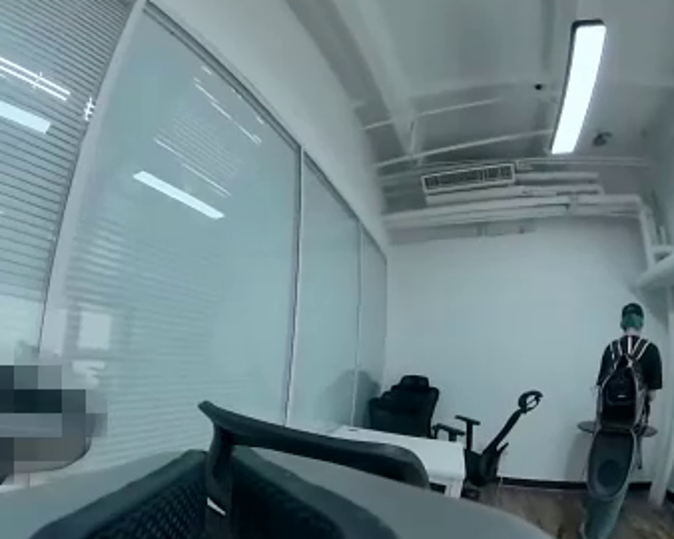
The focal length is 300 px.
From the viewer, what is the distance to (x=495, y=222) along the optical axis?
139.12 inches

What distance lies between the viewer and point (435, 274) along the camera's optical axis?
3571mm

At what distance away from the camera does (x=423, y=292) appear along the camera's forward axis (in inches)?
139.16

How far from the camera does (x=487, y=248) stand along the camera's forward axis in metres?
3.478

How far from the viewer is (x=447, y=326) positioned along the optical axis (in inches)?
131.55

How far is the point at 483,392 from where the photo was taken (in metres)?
3.011

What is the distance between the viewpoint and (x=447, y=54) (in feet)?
7.497

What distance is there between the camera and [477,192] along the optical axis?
11.042ft

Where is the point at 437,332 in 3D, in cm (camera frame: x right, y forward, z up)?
(109.9, 334.6, -64.8)

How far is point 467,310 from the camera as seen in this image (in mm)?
3333
